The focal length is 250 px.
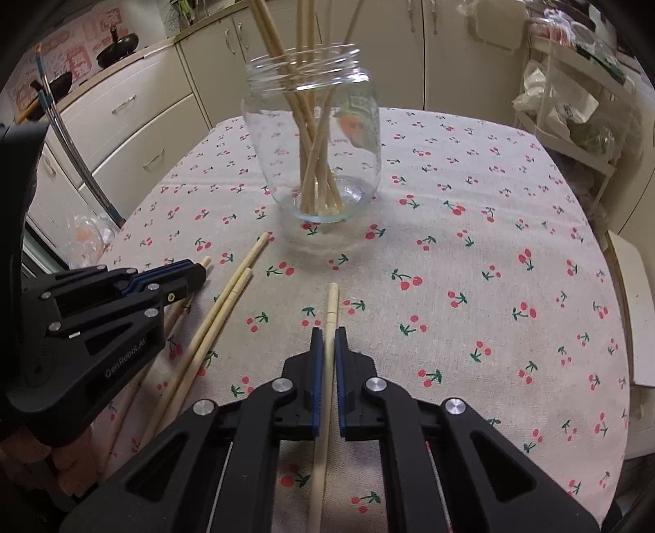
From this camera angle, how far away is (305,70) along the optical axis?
92 mm

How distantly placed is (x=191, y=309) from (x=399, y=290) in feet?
0.45

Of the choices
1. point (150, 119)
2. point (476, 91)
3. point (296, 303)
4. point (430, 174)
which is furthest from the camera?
point (150, 119)

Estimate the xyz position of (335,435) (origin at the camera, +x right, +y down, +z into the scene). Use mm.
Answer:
(3, 76, 102)

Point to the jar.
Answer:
[315,143]

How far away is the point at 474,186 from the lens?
184 mm

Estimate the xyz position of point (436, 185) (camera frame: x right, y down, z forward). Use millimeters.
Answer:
(90, -75, 190)

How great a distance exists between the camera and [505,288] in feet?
0.43

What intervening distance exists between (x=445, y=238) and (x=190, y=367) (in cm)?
18.3

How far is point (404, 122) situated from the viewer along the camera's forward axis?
0.26 metres

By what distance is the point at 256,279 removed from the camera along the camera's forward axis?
16.1cm

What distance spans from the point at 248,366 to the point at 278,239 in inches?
3.62

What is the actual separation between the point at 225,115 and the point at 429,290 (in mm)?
1393

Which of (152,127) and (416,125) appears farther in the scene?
(152,127)

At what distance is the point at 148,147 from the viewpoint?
0.84 meters

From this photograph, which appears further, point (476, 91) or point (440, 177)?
point (476, 91)

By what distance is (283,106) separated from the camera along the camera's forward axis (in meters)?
0.11

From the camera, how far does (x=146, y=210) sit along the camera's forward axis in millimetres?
239
